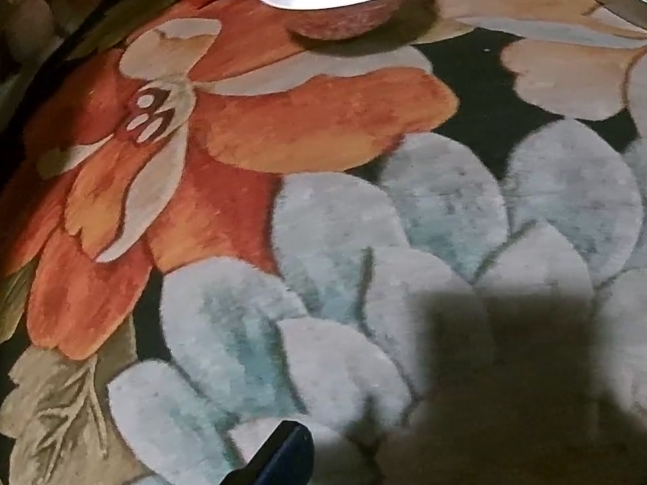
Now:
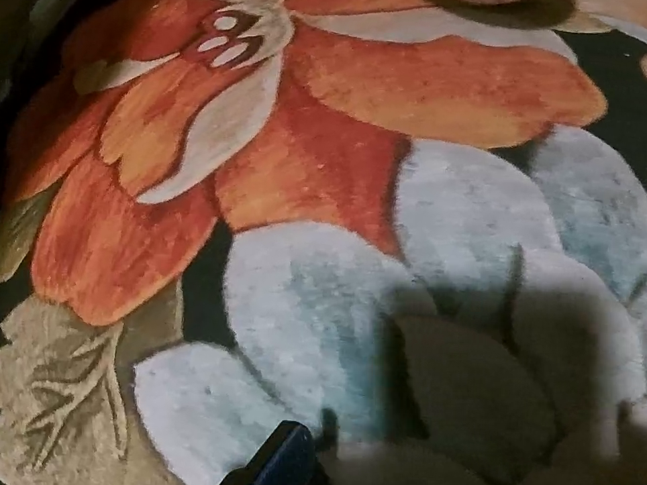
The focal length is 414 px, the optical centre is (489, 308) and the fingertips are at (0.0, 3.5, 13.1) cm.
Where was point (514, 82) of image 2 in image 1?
[369, 106]
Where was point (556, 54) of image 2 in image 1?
[412, 68]
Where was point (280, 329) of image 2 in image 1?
[199, 341]
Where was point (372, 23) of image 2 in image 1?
[255, 79]
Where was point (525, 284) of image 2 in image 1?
[375, 278]
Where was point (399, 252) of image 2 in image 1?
[276, 269]
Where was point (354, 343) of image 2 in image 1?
[247, 344]
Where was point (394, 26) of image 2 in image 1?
[273, 78]
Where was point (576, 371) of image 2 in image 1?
[423, 346]
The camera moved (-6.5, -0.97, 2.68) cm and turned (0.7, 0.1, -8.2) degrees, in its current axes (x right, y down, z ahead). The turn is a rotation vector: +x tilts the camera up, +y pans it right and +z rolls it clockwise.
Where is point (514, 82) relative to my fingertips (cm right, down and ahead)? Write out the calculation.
Same point in image 1: (369, 106)
Lens distortion: too large to triangulate
Estimated depth ≈ 18.8 cm
Right of the camera ≈ 1.3 cm
Down from the camera ≈ -11.5 cm
From the fingertips = (right, down, depth) - fingertips = (1.3, -11.5, 18.8) - (0.0, 3.5, 13.1) = (1.3, -15.0, 5.7) cm
Between the fingers? no
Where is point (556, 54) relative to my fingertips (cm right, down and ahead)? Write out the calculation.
Same point in image 1: (412, 68)
Lens distortion: too large to triangulate
Estimated depth ≈ 20.2 cm
Right of the camera ≈ 3.9 cm
Down from the camera ≈ -14.5 cm
From the fingertips = (right, down, depth) - fingertips = (3.9, -14.5, 20.2) - (0.0, 3.5, 13.1) = (3.9, -18.0, 7.1) cm
Between the fingers? no
